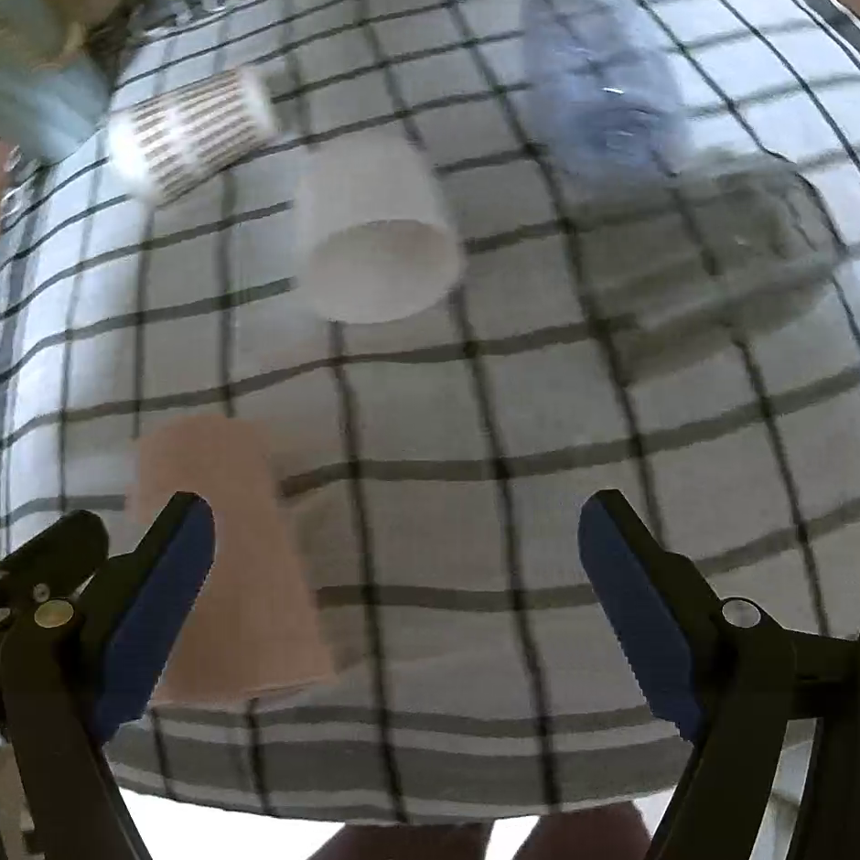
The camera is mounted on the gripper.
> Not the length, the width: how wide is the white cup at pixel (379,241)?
6.0 cm
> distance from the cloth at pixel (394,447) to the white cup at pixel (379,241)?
8.4 cm
